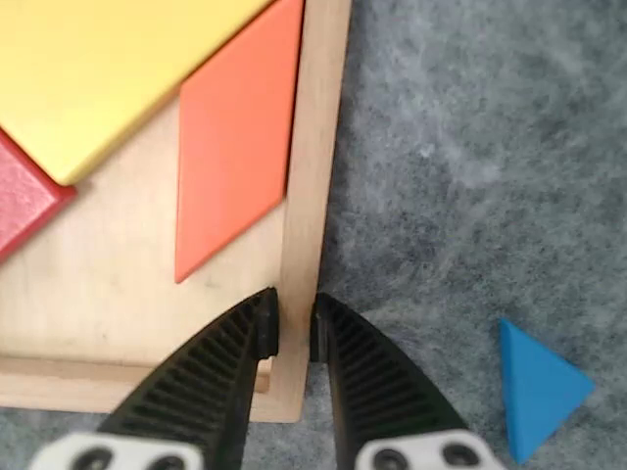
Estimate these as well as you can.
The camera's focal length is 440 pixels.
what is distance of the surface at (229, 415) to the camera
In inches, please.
3.2 inches.
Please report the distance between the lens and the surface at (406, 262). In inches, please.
4.9 inches.
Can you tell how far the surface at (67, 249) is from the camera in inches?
4.6 inches.
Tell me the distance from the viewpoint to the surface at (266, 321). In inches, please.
4.2 inches.
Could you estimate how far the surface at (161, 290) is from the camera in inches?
4.8 inches.
